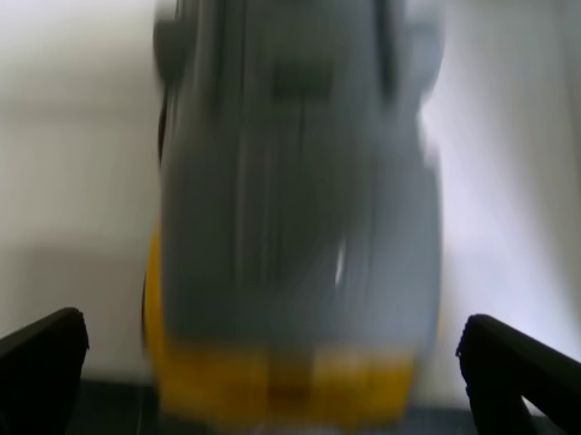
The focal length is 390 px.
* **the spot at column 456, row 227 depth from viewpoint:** 5.0 in
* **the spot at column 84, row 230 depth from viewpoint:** 4.5 in
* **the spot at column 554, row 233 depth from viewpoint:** 5.1 in
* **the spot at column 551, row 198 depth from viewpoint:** 5.2 in
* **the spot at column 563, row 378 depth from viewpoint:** 2.8 in
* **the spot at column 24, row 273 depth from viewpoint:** 4.3 in
